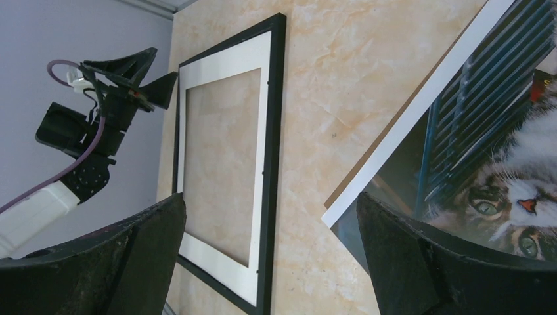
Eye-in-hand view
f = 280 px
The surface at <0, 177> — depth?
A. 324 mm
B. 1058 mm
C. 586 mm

C

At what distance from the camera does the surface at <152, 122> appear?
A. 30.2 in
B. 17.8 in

A

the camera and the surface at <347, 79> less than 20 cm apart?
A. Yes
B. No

B

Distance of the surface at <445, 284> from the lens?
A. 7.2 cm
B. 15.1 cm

A

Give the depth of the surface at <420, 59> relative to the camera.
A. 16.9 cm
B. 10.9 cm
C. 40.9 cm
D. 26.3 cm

D

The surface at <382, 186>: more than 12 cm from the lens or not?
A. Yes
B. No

A

